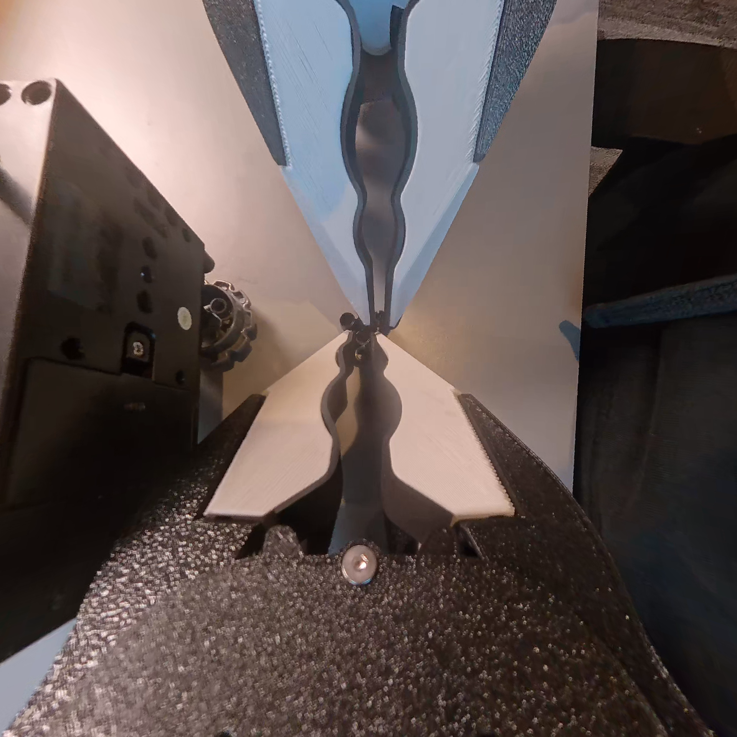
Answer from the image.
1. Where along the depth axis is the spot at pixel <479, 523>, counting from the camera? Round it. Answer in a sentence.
The camera is 6 cm from the spot at pixel <479, 523>.
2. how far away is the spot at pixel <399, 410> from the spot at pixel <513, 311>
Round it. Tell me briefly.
Roughly 10 cm in a straight line.
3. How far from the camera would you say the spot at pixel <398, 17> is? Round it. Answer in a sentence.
I'd say 9 cm.
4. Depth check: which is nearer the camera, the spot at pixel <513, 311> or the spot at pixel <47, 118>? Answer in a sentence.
Pretty sure it's the spot at pixel <47, 118>.
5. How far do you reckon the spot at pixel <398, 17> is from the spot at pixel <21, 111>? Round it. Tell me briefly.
About 9 cm.
